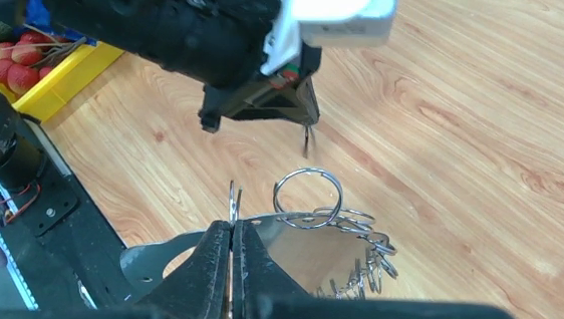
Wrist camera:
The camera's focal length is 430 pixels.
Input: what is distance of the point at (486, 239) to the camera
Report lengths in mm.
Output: Its depth is about 438 mm.
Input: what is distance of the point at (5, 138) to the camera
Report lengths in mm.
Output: Its depth is about 453 mm.
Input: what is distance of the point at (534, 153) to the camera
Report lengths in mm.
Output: Its depth is about 472 mm.
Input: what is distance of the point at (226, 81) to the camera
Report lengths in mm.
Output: Its depth is about 261 mm.
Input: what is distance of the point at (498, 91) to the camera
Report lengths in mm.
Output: Its depth is about 511 mm.
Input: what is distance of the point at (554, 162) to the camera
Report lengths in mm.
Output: Its depth is about 466 mm.
